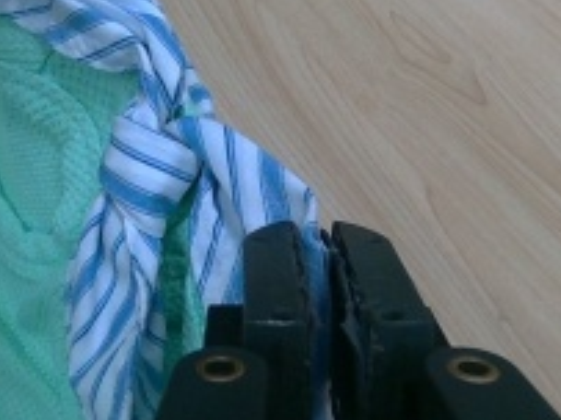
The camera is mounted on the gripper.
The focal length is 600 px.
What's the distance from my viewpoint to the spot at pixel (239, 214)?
95 mm
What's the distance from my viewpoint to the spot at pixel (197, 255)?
97 mm
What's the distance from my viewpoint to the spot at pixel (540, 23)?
285 mm
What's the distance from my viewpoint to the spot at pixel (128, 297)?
101 mm
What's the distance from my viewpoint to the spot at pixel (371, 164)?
244 mm
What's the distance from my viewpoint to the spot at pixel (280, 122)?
248 mm
